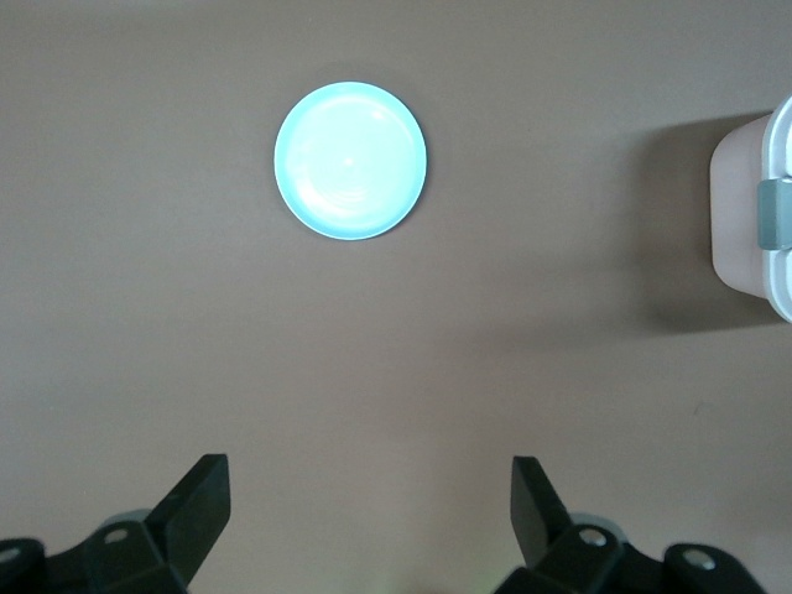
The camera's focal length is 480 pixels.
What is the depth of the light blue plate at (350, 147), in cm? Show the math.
True size ≈ 18.5 cm
Opposite edges: (295, 106), (405, 215)
Size in pixels = √((405 − 295)² + (215 − 106)²) = 155 px
Distance = focal length × true size / size in pixels = 480 × 18.5 / 155 = 57.3 cm
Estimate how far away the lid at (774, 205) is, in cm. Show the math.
True size ≈ 18.2 cm
Opposite edges: (774, 111), (774, 308)
Size in pixels = 308 − 111 = 197 px
Distance = focal length × true size / size in pixels = 480 × 18.2 / 197 = 44.3 cm
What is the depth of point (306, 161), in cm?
59.0
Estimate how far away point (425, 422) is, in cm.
64.5
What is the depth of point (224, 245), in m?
0.62
